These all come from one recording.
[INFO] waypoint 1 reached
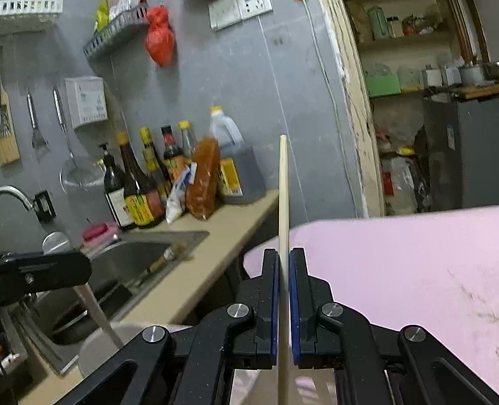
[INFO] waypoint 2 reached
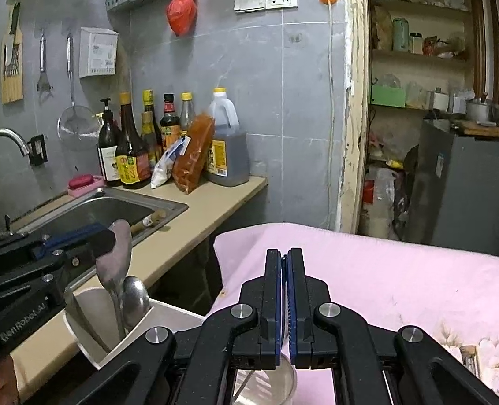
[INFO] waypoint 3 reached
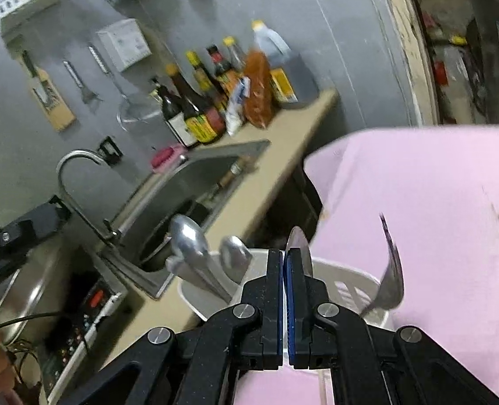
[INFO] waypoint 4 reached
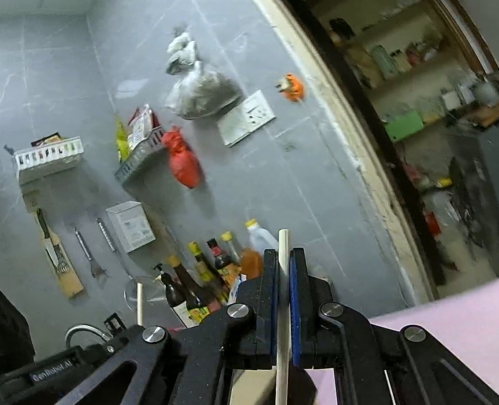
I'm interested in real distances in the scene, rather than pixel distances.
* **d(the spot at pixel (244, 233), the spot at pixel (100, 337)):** 58.4 cm
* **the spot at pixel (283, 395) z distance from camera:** 9.5 cm
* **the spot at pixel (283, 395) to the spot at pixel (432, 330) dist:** 35.1 cm
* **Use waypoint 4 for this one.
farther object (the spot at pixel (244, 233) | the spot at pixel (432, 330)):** the spot at pixel (244, 233)
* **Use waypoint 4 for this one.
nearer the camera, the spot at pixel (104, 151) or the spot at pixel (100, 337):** the spot at pixel (100, 337)
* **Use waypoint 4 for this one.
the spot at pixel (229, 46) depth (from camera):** 66.3 cm
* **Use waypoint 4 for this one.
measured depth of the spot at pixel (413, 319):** 34.2 cm
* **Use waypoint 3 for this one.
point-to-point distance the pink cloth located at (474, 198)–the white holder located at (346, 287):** 23.3 cm
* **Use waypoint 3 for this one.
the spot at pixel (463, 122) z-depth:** 118.2 cm
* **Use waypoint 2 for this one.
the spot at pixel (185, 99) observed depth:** 72.5 cm
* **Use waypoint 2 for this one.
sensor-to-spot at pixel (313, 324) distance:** 7.5 cm
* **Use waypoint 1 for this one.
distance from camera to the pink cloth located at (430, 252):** 28.5 cm
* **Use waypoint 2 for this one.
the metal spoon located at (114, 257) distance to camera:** 18.0 cm
